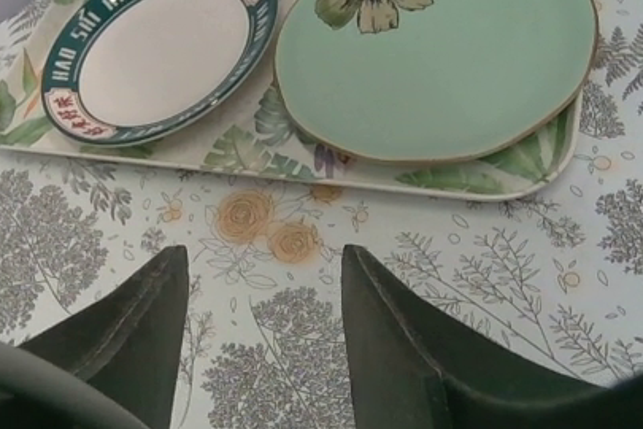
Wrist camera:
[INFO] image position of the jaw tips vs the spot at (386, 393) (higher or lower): higher
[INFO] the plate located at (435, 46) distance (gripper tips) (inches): 11.6
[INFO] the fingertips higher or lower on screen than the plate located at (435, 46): lower
